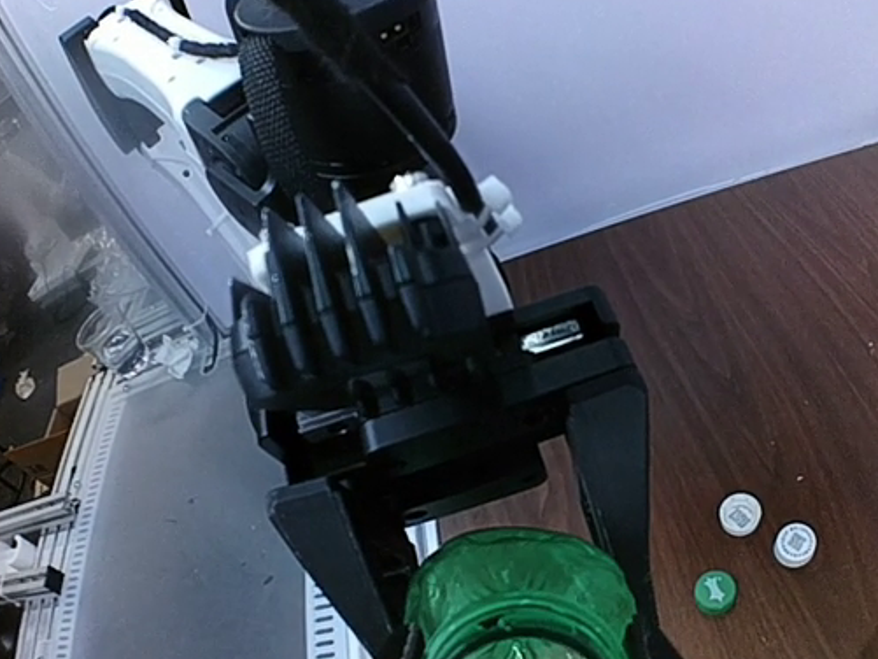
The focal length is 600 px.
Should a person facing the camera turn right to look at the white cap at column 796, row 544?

No.

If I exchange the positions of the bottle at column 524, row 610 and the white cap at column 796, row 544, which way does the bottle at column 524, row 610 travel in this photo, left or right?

Right.

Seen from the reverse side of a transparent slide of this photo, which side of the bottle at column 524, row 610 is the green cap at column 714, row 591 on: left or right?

Left.

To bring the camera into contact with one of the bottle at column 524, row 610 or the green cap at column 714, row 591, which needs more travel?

The green cap.

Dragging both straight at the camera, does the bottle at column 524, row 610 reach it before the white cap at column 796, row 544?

Yes.

